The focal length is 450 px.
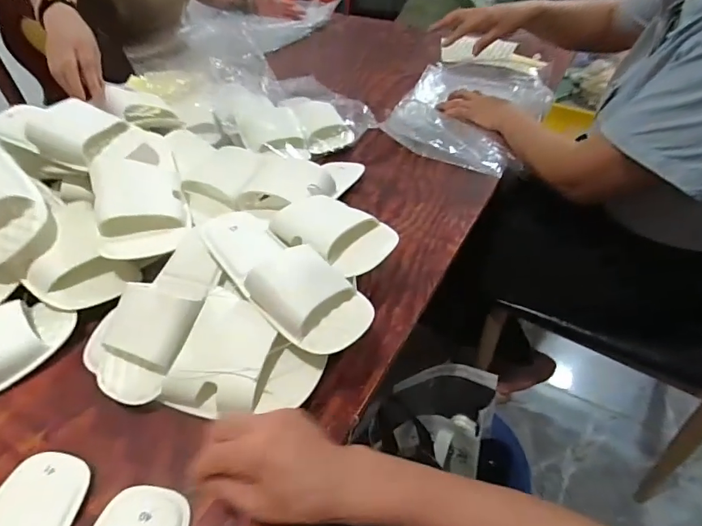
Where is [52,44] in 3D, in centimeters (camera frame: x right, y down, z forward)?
(-47.8, -35.0, 72.4)

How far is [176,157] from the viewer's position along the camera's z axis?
28.19 inches

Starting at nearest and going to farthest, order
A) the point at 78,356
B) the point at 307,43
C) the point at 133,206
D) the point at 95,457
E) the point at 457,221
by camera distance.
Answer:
the point at 95,457
the point at 78,356
the point at 133,206
the point at 457,221
the point at 307,43

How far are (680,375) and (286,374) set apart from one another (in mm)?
708

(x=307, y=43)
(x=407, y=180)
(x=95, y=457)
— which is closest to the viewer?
(x=95, y=457)

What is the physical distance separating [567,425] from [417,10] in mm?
2088

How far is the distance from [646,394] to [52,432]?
4.111 ft

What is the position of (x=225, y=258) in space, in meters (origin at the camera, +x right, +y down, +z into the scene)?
(-0.138, -0.005, 0.497)

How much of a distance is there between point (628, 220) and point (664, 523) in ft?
2.142

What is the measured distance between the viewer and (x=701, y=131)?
1.747 ft

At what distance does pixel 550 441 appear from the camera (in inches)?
42.19

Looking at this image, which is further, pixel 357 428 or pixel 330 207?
pixel 330 207

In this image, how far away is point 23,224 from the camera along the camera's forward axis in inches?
20.70

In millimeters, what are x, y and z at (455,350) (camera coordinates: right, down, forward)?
(231, 195, 1002)

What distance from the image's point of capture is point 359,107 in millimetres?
899

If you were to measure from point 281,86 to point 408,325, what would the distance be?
659mm

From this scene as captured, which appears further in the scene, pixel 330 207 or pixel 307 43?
pixel 307 43

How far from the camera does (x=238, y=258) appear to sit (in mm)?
494

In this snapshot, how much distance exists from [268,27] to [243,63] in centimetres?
31.2

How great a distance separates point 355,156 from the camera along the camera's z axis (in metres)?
0.813

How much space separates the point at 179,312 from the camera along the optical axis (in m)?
0.451

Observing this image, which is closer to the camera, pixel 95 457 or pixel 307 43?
pixel 95 457

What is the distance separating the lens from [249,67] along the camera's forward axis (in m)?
0.994
